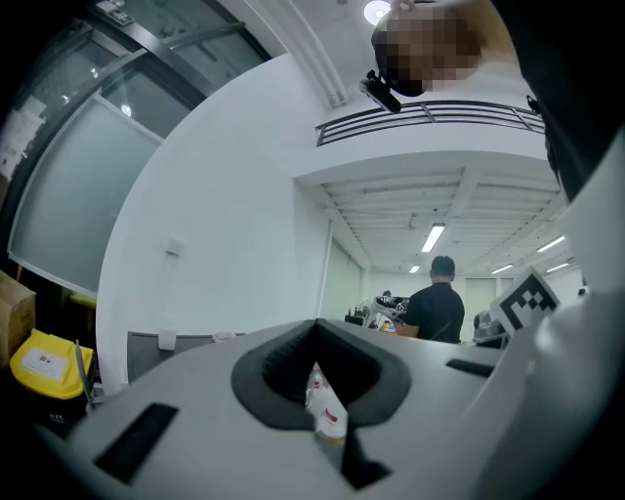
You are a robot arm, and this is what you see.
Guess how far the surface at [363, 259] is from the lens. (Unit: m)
4.761 meters

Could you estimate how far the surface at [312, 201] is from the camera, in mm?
2010 millimeters

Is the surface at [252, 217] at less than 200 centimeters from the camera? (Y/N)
Y

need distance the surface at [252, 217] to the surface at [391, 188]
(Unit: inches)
67.9 inches

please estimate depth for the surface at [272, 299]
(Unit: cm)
136.8 centimeters

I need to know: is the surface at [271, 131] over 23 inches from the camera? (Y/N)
Y

